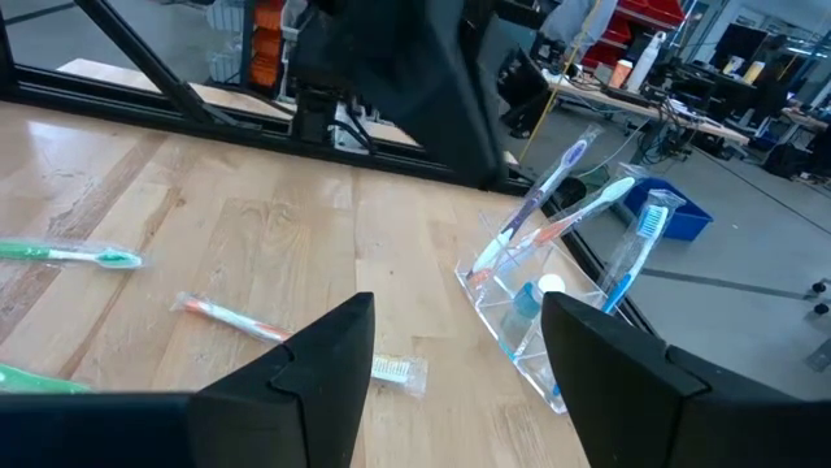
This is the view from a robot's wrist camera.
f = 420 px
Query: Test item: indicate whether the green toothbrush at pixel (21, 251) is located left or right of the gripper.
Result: left
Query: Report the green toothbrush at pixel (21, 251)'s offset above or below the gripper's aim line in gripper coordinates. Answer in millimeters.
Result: down 68 mm
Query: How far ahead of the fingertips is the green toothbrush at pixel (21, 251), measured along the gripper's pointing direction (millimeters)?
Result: 200 mm
